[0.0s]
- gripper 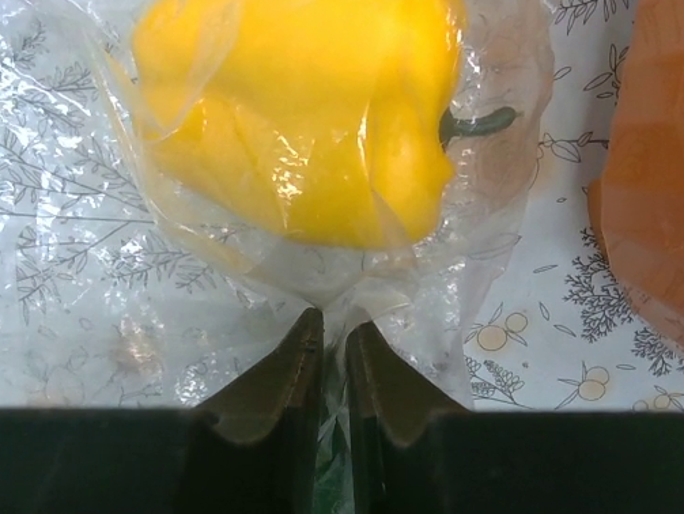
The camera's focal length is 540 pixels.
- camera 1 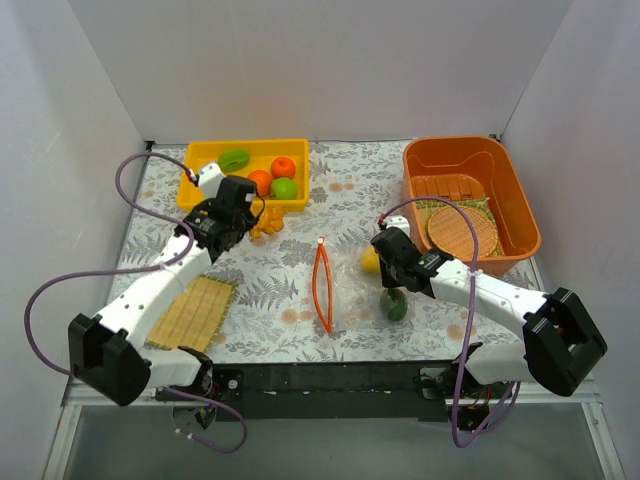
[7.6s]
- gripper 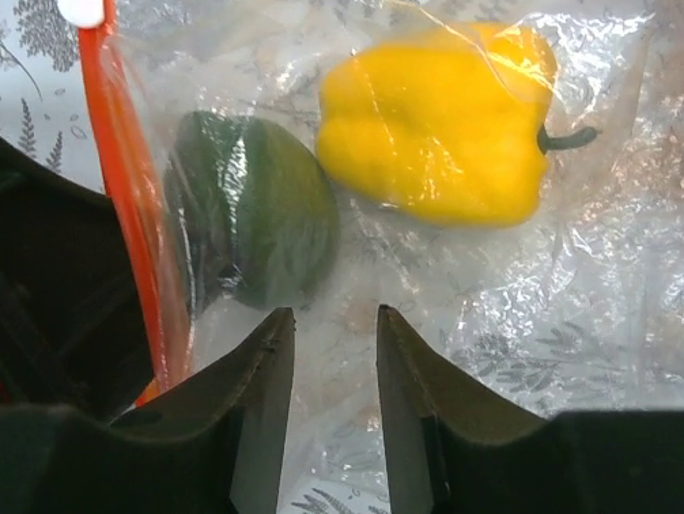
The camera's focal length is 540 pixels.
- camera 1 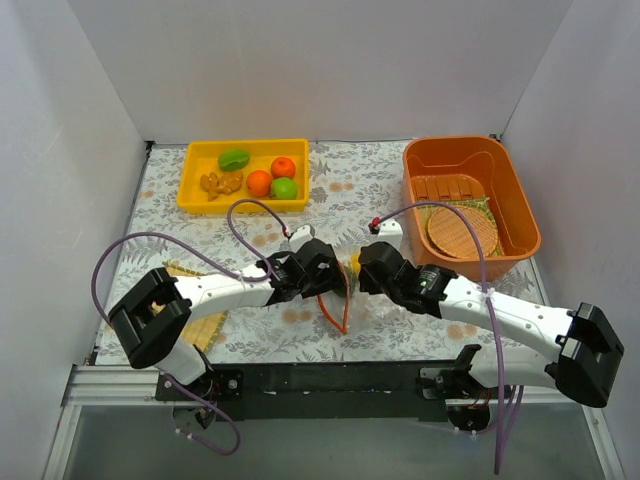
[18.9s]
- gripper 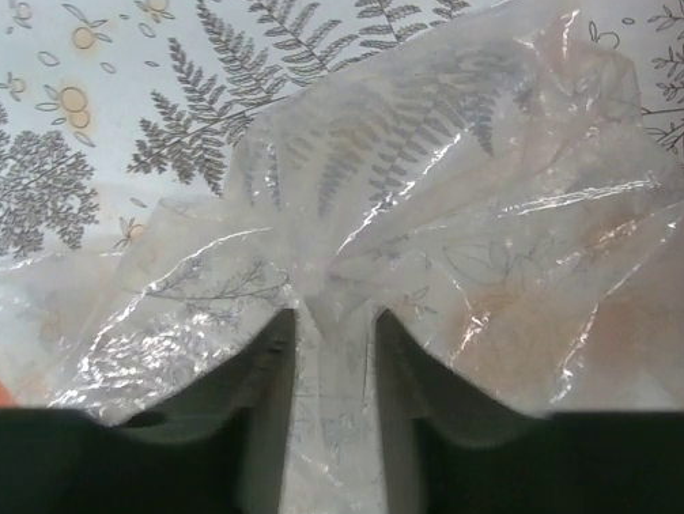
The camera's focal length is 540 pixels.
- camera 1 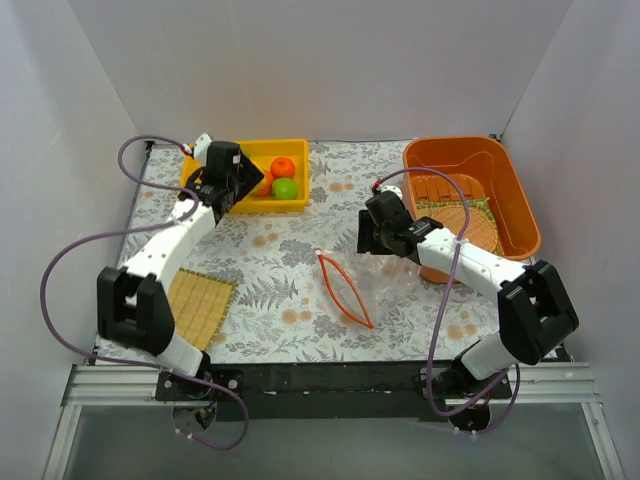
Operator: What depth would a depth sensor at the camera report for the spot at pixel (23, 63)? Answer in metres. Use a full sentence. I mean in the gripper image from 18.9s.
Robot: The spot at pixel (23, 63) appears at a camera distance of 0.209 m.
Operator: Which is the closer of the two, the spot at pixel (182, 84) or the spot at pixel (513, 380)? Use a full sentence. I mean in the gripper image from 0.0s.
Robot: The nearer to the camera, of the spot at pixel (182, 84) and the spot at pixel (513, 380), is the spot at pixel (182, 84).
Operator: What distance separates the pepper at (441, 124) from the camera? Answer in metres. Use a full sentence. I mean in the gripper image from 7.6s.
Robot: The camera depth at the pepper at (441, 124) is 0.186 m.
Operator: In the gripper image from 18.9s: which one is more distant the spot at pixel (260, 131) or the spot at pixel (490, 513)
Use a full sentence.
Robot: Comparing the spot at pixel (260, 131) with the spot at pixel (490, 513), the object at greater depth is the spot at pixel (260, 131).
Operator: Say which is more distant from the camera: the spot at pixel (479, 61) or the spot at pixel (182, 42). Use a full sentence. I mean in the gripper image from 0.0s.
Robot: Out of the spot at pixel (479, 61) and the spot at pixel (182, 42), the one further from the camera is the spot at pixel (479, 61).
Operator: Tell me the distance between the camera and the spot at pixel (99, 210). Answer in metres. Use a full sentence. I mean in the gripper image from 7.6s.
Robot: The range from the camera to the spot at pixel (99, 210) is 0.139 m.
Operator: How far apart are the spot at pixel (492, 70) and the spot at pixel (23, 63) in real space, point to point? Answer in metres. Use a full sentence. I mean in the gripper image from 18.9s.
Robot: In the real scene, the spot at pixel (492, 70) and the spot at pixel (23, 63) are separated by 0.181 m, point to point.
